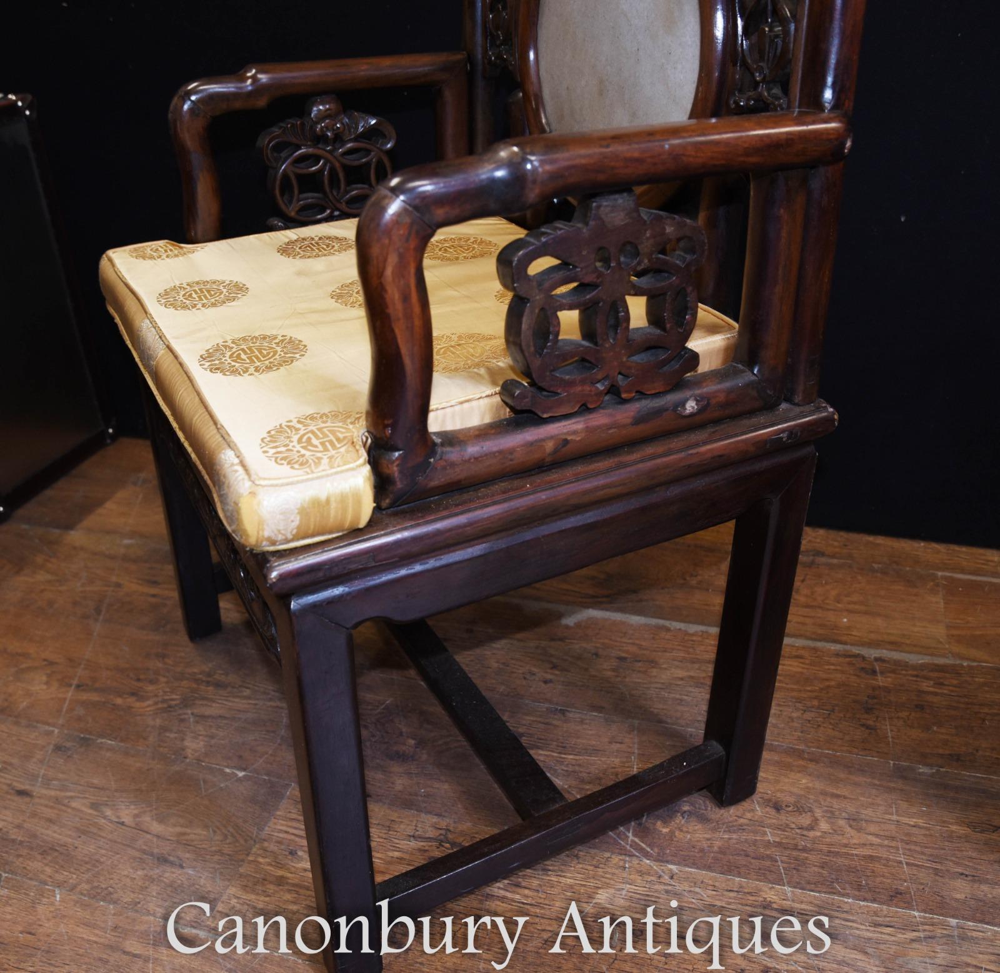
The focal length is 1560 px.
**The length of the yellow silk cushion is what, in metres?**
Maybe 0.53 m.

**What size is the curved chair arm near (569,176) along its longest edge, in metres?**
I'd say 0.43 m.

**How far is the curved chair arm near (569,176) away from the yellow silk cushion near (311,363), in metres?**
Approximately 0.32 m.

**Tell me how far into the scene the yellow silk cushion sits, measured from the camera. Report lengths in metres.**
Around 1.38 m.

